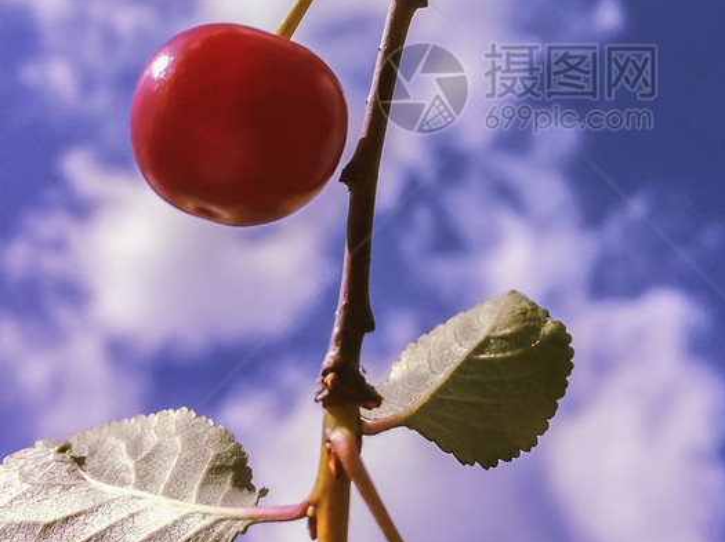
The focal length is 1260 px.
> distance from camera to the green leaf at (479,382) (cm)? Round it. Spell it out.
Eleven centimetres.
> How far into the scene is the red cherry at (238,124), counting from the camera (cm)? Round it. Spell it out.
Twelve centimetres.
> How far from the point at (72,510) is the green leaf at (479,382) (cm)? Round it. Spell it out.
Four centimetres.
> Quick one: depth of the point at (290,94) (cm)? Round it. Spell it out.
Twelve centimetres.
> What's the z-distance of the point at (488,415) from the camera (cm)? Round it. Spell it out.
Eleven centimetres.
> Find the distance between the point at (37,477) and the camera. [cm] Round it. Spell it out.
Eleven centimetres.
> What's the distance to the point at (72,510) from the camera position (cm)? Round it. Spell it out.
Eleven centimetres.
